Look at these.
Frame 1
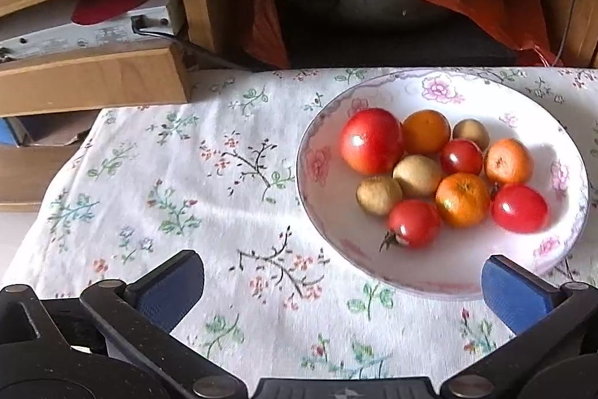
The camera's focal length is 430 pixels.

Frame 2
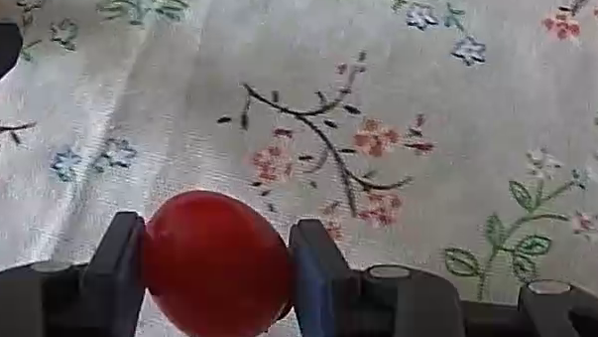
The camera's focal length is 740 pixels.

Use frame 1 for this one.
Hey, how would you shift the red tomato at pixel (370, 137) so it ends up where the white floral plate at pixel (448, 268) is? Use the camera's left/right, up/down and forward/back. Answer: Right 0.043 meters, down 0.075 meters, back 0.025 meters
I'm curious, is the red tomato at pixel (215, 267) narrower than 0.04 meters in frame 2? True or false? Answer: True
